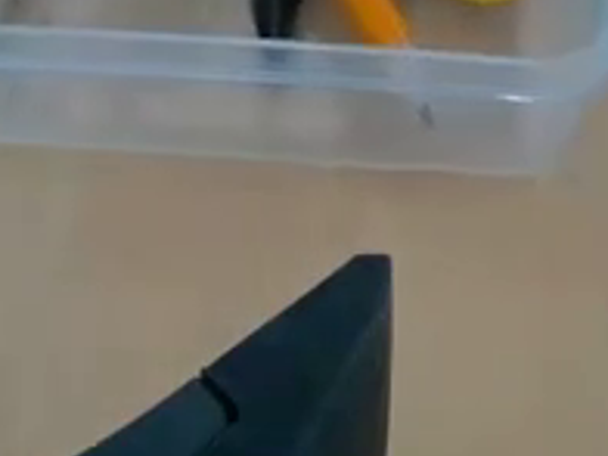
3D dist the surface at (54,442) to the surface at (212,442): 9.8 cm.
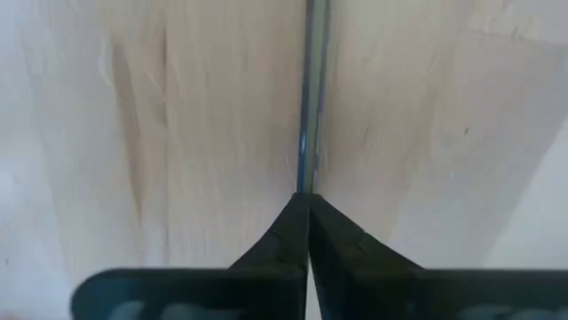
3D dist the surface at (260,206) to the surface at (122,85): 6.8 cm.
